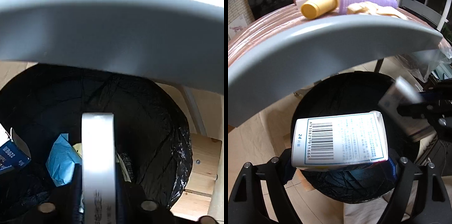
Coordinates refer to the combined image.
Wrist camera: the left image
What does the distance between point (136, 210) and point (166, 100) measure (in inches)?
4.55

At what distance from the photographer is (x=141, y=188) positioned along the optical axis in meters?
0.091

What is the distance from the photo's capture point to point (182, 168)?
0.148 m

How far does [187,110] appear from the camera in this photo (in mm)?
775

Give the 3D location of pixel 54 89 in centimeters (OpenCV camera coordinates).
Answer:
(-7.6, -3.0, 24.9)

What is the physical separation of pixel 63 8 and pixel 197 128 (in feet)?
2.596

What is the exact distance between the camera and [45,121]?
27.4 cm

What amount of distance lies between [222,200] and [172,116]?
2.568 ft

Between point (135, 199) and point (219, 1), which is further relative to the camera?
point (135, 199)

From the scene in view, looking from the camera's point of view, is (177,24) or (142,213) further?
(142,213)

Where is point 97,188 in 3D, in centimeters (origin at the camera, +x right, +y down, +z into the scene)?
(-0.6, 3.5, 8.3)

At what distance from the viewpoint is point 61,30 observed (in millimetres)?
57

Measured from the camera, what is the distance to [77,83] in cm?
24.7

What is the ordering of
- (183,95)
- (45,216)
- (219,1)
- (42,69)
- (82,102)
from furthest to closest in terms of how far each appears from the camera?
1. (183,95)
2. (82,102)
3. (42,69)
4. (45,216)
5. (219,1)

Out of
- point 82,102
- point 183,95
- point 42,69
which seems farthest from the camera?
point 183,95

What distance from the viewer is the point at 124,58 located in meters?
0.062

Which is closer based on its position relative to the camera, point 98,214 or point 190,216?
point 98,214

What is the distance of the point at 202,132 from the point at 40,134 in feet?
2.182

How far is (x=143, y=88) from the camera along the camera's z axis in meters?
0.190

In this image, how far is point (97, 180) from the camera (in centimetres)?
8.5

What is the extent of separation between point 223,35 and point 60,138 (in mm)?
276

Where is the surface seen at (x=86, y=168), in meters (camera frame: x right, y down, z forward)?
(-0.012, 0.026, 0.087)

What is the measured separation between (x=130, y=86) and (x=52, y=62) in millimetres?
138
